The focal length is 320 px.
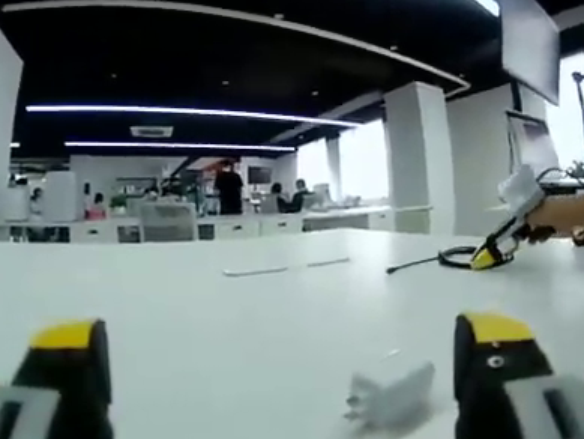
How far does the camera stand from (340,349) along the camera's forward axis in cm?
28.9

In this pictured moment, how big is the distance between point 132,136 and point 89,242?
13.309 feet

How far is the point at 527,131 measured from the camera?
0.838 meters

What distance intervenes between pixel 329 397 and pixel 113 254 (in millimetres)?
831

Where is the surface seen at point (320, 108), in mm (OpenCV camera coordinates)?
(558, -2084, 5761)

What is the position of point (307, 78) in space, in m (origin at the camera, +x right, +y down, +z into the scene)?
(0.245, -2.123, 4.489)

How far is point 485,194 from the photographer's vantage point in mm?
4570

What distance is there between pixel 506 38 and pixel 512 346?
950 millimetres

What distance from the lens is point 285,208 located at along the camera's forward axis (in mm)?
3869

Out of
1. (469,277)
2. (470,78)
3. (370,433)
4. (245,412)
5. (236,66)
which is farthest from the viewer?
(470,78)

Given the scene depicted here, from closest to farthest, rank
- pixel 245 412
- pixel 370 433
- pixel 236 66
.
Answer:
pixel 370 433, pixel 245 412, pixel 236 66

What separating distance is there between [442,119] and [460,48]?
4.273ft

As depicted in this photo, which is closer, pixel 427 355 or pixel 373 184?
pixel 427 355

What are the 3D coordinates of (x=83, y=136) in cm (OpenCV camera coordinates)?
(-417.0, -154.0, 517.3)

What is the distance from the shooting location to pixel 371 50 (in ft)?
11.137

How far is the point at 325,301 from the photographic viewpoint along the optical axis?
17.49 inches

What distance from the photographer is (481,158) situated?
4.606 meters

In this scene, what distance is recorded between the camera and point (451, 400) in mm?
176

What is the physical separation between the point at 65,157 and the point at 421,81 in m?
6.882

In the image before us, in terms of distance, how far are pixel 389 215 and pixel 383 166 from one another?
2.576m

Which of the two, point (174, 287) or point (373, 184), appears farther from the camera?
point (373, 184)

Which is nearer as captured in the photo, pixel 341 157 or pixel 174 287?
pixel 174 287

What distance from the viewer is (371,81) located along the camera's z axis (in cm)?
470.0
